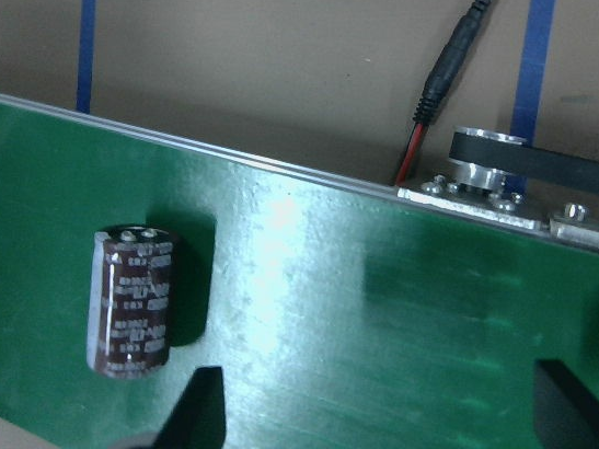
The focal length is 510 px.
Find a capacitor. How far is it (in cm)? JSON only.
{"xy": [134, 254], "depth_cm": 18.2}
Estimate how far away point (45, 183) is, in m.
0.225
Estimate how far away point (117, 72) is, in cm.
28.9
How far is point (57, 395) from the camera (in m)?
0.234
